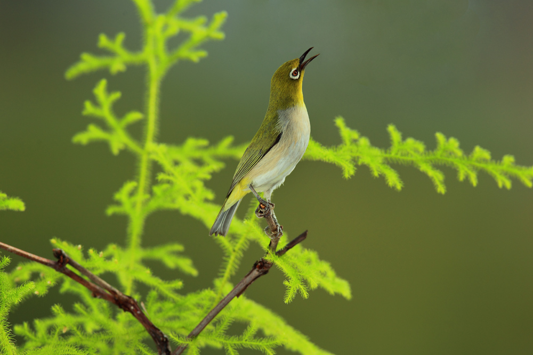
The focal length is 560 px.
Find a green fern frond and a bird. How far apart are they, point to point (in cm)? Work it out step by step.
Green fern frond: pixel (110, 121), depth ≈ 35.3 cm
Bird: pixel (271, 144), depth ≈ 27.1 cm
Difference across the image ≈ 10.2 cm
Depth difference = 35.3 - 27.1 = 8.2 cm
Straight-line distance = √(difference across the image² + depth difference²) = √(10.2² + 8.2²) = 13.1 cm
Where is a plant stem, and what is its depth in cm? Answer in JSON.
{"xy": [146, 149], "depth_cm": 30.9}
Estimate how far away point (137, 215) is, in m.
0.329
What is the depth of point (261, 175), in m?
0.273
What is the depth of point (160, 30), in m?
0.324
